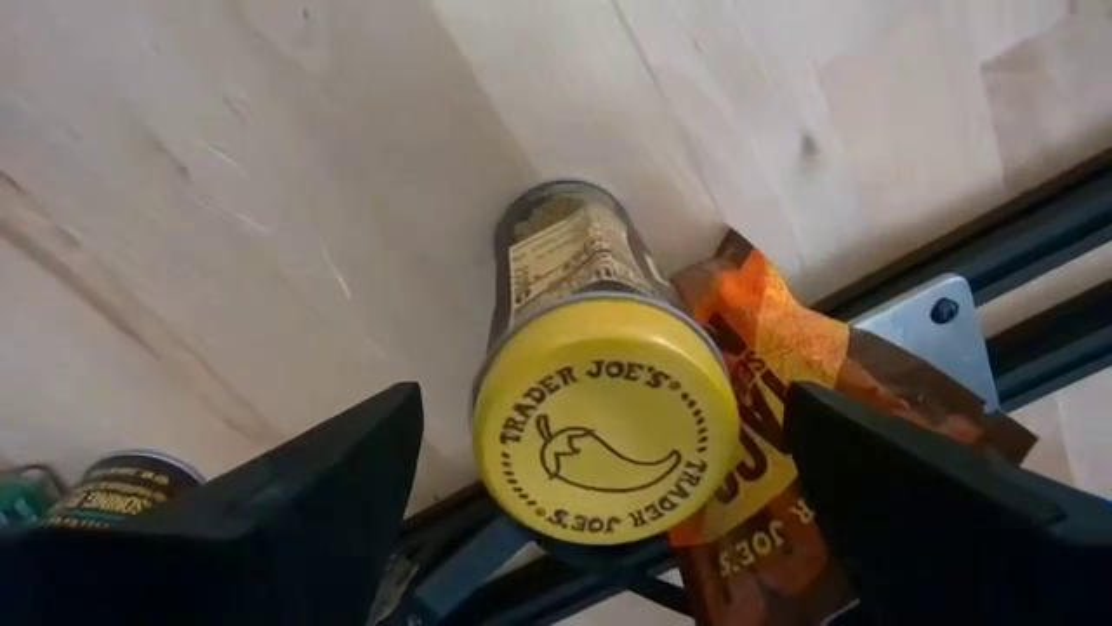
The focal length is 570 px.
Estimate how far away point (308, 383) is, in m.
0.216
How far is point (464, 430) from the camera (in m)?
0.230
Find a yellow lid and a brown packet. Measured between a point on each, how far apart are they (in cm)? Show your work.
Yellow lid: pixel (603, 426), depth ≈ 10.1 cm
Brown packet: pixel (767, 579), depth ≈ 13.1 cm
Offset in the image plane ≈ 5.8 cm
Depth offset = 13.1 - 10.1 = 3.0 cm
Total distance = sqrt(offset in the image plane^2 + depth offset^2) = sqrt(5.8^2 + 3.0^2) = 6.5 cm
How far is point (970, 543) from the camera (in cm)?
6.8
